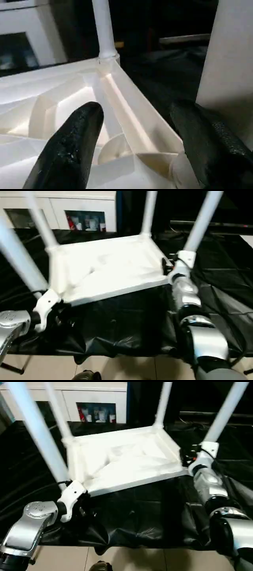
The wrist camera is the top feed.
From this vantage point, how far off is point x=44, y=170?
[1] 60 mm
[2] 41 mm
[1]
